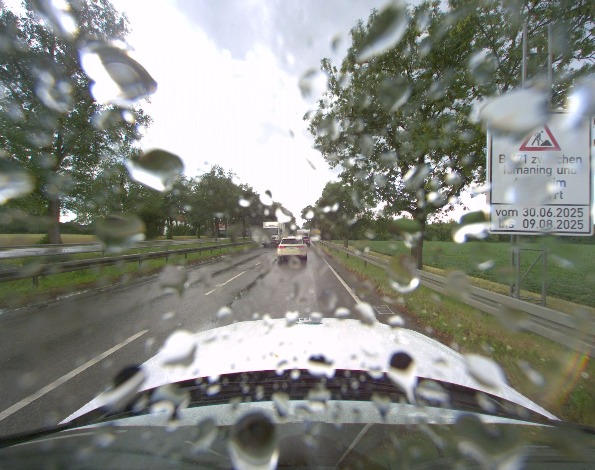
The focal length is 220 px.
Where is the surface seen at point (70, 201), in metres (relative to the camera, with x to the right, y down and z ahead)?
(-25.29, -3.44, 24.37)

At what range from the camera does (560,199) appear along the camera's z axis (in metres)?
4.49

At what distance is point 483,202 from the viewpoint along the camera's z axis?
4627mm

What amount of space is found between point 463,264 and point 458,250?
22.9 meters

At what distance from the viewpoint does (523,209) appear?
4526mm

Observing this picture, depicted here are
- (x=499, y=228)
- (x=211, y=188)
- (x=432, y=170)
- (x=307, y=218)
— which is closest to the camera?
(x=499, y=228)

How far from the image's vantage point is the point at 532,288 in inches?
462

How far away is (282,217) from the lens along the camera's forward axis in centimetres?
6900

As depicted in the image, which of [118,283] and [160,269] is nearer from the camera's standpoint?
[118,283]

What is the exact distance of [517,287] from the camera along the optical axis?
11.5 metres

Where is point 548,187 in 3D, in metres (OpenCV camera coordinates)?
(4.99, -0.92, 4.50)

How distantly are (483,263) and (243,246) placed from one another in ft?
82.5

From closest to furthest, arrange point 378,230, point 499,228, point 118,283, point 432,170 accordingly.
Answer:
point 499,228
point 432,170
point 118,283
point 378,230

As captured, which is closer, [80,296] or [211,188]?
[80,296]

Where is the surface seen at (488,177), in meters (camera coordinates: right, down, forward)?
(3.86, -1.15, 4.61)

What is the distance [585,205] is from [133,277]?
12858mm

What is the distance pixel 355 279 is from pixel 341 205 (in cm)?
1976

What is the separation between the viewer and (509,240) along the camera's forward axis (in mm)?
4795

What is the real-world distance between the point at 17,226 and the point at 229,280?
105 metres

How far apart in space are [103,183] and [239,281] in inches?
1175

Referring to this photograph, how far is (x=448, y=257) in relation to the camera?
2653 centimetres

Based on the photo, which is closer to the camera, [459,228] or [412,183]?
[459,228]

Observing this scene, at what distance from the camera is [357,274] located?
26.3 feet
